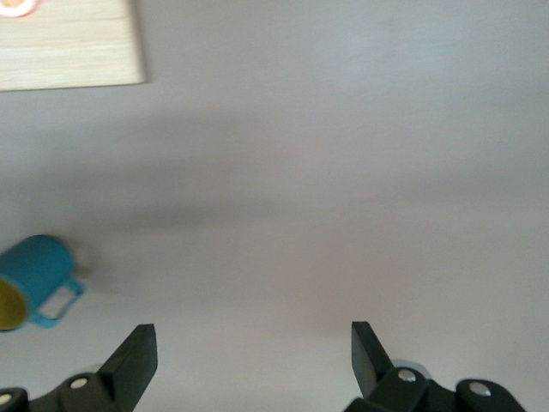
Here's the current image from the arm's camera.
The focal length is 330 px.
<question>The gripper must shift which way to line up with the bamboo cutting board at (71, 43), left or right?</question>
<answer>left</answer>
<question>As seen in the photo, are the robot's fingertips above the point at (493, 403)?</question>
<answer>yes</answer>
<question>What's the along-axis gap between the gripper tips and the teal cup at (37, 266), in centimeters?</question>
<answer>22.0 centimeters</answer>
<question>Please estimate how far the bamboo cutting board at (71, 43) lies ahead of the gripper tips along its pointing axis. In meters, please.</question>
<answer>0.207 meters</answer>
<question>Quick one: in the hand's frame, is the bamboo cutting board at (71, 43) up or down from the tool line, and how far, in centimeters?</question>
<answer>up by 20.9 centimeters</answer>
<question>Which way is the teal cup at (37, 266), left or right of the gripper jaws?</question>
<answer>left</answer>
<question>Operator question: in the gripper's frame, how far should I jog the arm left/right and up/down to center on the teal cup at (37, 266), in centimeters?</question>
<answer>left by 26.7 centimeters and down by 3.5 centimeters</answer>
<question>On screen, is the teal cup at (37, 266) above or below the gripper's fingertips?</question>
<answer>above</answer>
